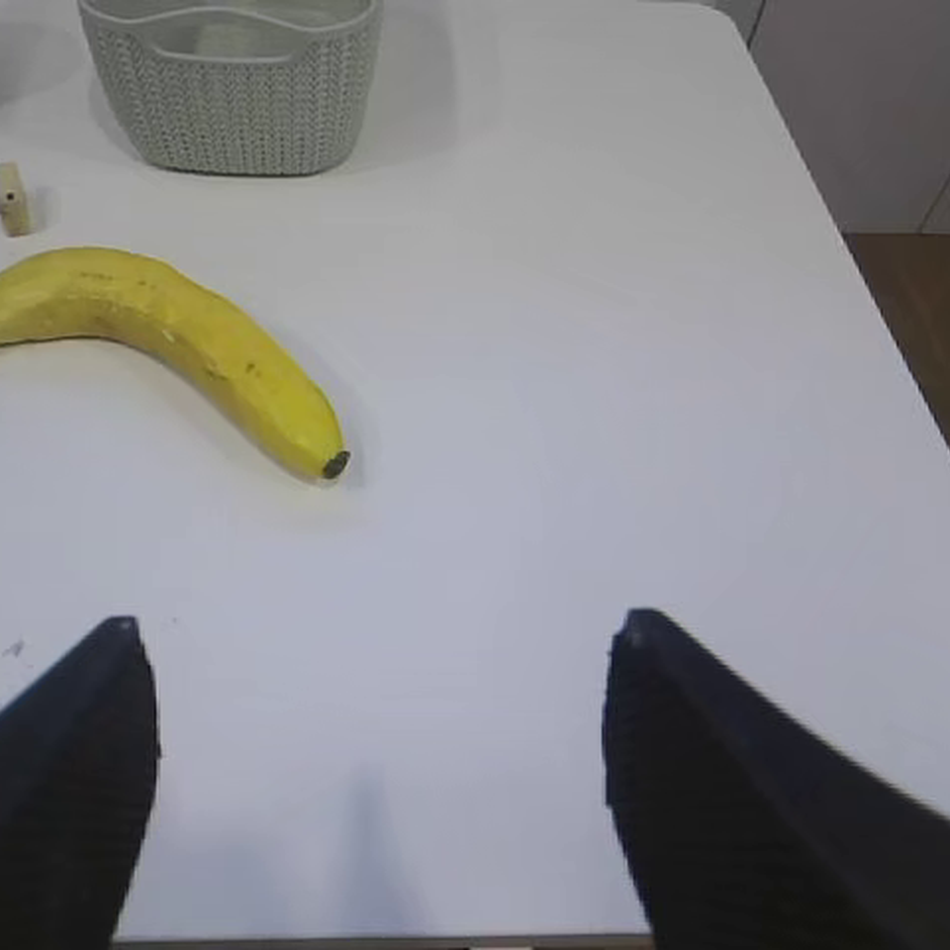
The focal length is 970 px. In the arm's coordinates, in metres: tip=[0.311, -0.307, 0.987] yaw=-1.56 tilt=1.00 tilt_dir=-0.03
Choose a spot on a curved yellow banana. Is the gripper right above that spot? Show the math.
Curved yellow banana: pixel (147, 337)
Spot straight below the gripper: (331, 899)
Error right in the image ≈ -0.083 m
Error up in the image ≈ 0.228 m
Image right, in the arm's axes = (cos(yaw), sin(yaw)) = (cos(-1.56), sin(-1.56)) = (0.011, -1.000)
Image up, in the arm's axes = (-sin(yaw), cos(yaw)) = (1.000, 0.011)
Move = error right * image right + error up * image up = -0.083 * (0.011, -1.000) + 0.228 * (1.000, 0.011) = (0.227, 0.086) m
New position = tip + move = (0.311, -0.307) + (0.227, 0.086) = (0.538, -0.221) m
Length of the move = sqrt(0.227^2 + 0.086^2) = 0.243 m
Lined up (within 0.02 m)? 0.243 >= 0.02, so no
